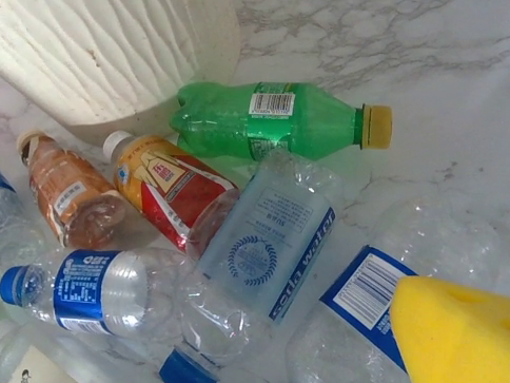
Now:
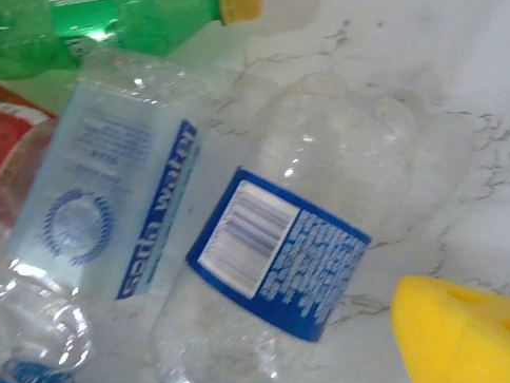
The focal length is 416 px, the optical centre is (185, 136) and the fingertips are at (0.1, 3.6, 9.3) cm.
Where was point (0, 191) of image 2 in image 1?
[198, 228]
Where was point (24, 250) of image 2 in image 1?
[212, 268]
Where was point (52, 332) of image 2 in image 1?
[219, 329]
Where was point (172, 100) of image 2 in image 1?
[324, 192]
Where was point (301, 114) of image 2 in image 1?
[416, 219]
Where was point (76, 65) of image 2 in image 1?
[252, 156]
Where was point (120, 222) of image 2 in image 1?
[280, 264]
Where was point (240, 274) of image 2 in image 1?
[364, 313]
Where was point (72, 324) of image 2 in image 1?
[236, 325]
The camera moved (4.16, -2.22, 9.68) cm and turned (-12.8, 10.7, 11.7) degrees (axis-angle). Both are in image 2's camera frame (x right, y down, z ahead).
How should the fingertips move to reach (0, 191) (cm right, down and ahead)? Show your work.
Same point in image 1: (198, 228)
Lens distortion: small
Without the rotation = (198, 228) rotated by (12.8, -10.7, -11.7) degrees = (129, 138)
Shift in x = 129 − 0 = 129 px
Pixels from centre = 129 − 185 = -56 px
Depth = (focal length × move right − pixels from centre × move ahead) ÷ shift = (416 × 4.16 − (-56) × 9.68) ÷ 129 = (1730.56 − (-542.08)) ÷ 129 = 2272.64 ÷ 129 = 17.6 cm
Right of the camera = (x − centre x) × depth ÷ focal length = (0 − 185) × 17.6 ÷ 416 = -7.8 cm
Down from the camera = (y − centre y) × depth ÷ focal length = (191 − 136) × 17.6 ÷ 416 = 2.3 cm
From the fingertips = (right, down, depth) − fingertips = (-7.8, 2.3, 17.6) − (0.1, 3.6, 9.3) = (-7.9, -1.3, 8.3) cm
Is that point where the fingertips would close? no
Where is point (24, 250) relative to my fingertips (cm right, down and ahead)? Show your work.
Same point in image 1: (212, 268)
Lens distortion: small
Without the rotation = (212, 268) rotated by (12.8, -10.7, -11.7) degrees = (151, 171)
Shift in x = 151 − 24 = 127 px
Pixels from centre = 151 − 185 = -34 px
Depth = (focal length × move right − pixels from centre × move ahead) ÷ shift = (416 × 4.16 − (-34) × 9.68) ÷ 127 = (1730.56 − (-329.12)) ÷ 127 = 2059.68 ÷ 127 = 16.2 cm
Right of the camera = (x − centre x) × depth ÷ focal length = (24 − 185) × 16.2 ÷ 416 = -6.3 cm
Down from the camera = (y − centre y) × depth ÷ focal length = (250 − 136) × 16.2 ÷ 416 = 4.4 cm
From the fingertips = (right, down, depth) − fingertips = (-6.3, 4.4, 16.2) − (0.1, 3.6, 9.3) = (-6.4, 0.8, 6.9) cm
Is that point where the fingertips would close? no
